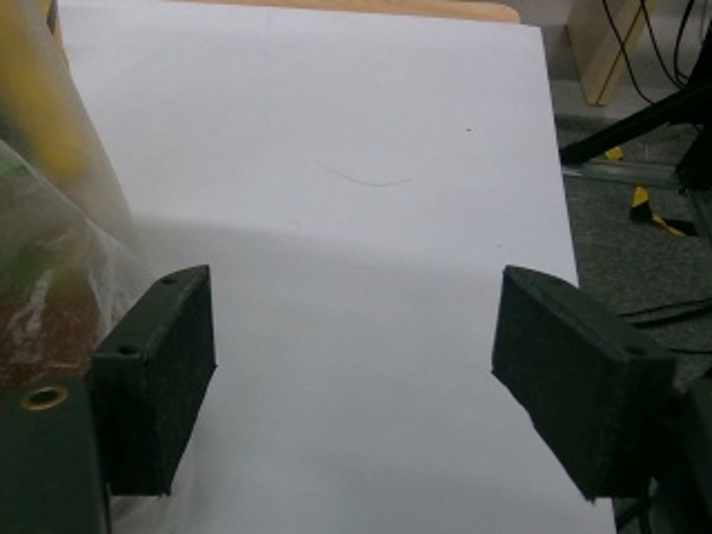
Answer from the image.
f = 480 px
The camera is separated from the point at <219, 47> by 33.9 cm.
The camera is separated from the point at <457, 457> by 15.5 cm.
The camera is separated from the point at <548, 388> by 8.8 cm.
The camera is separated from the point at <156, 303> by 8.2 cm.
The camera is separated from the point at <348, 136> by 26.9 cm.
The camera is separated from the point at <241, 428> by 15.6 cm.
